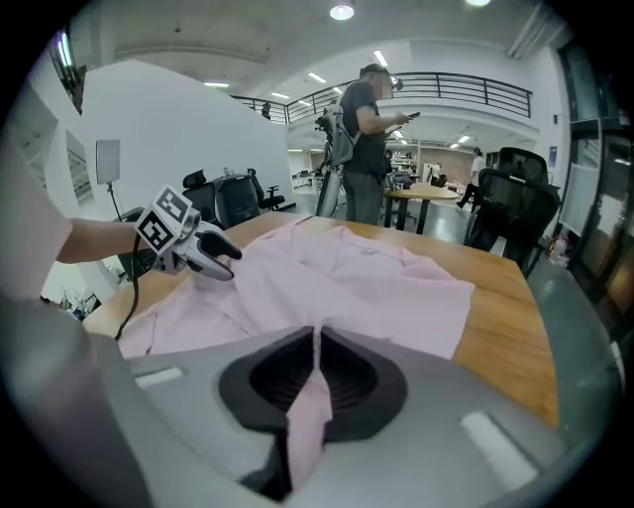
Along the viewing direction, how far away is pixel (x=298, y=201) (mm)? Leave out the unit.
4460

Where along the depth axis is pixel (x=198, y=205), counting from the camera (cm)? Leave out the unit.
147.5

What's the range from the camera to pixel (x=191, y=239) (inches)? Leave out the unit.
8.5

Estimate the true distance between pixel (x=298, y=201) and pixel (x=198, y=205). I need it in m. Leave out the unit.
3.268

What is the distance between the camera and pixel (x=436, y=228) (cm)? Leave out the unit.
237.4

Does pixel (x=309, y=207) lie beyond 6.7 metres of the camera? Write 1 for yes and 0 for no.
0

